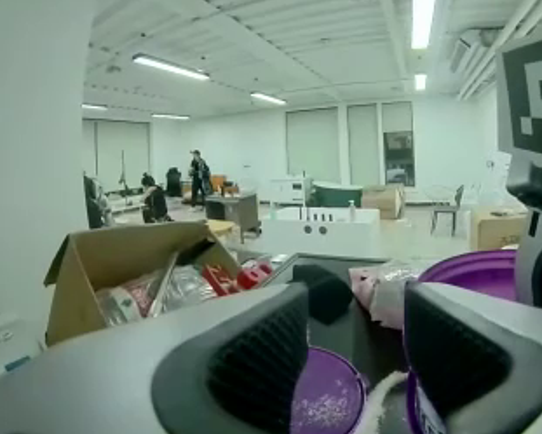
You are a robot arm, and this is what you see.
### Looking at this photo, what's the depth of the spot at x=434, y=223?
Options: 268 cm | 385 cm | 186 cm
385 cm

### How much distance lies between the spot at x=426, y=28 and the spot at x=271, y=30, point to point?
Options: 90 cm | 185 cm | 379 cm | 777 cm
185 cm

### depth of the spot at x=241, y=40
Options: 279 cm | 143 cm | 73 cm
279 cm

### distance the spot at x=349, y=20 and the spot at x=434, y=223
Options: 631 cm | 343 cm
343 cm

